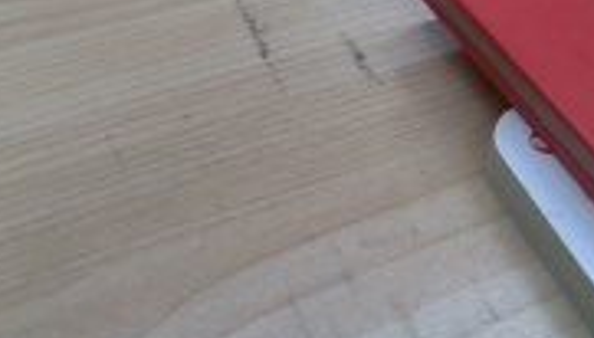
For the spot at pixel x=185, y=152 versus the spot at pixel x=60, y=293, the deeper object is the spot at pixel x=185, y=152.
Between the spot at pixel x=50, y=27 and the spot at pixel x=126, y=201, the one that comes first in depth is the spot at pixel x=126, y=201.
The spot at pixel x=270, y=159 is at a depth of 16.2 cm.
